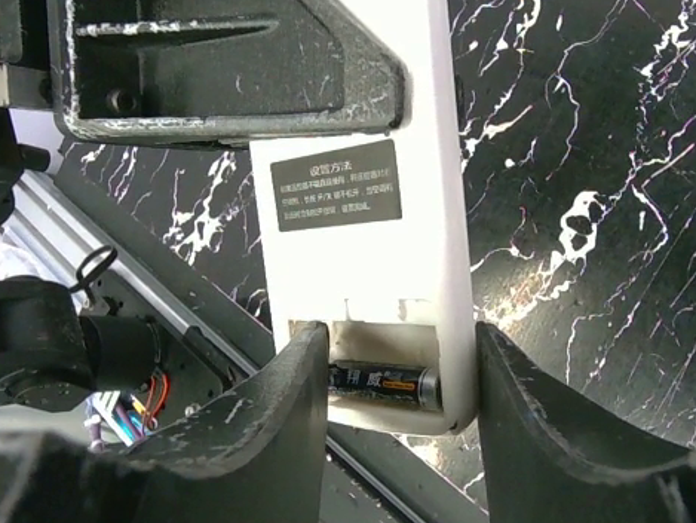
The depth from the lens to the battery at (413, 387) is 126 mm.
